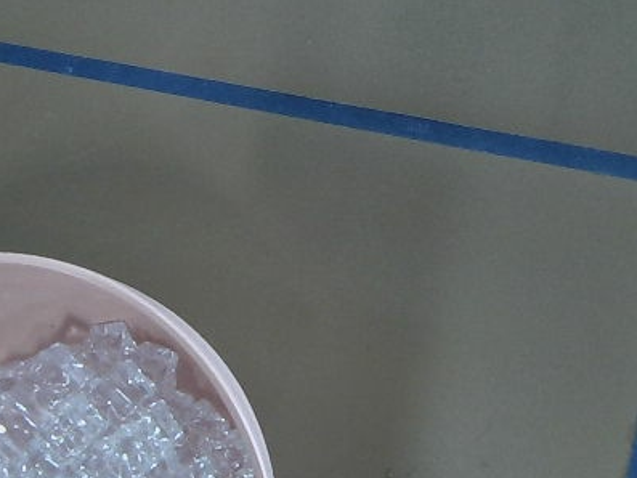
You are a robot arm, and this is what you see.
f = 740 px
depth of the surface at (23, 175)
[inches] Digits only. 14.1
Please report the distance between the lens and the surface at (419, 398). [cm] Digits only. 33.2
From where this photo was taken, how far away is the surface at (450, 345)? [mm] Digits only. 330
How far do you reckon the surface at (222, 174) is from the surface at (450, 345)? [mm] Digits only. 130
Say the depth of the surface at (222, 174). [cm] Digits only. 34.5
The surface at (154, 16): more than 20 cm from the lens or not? yes
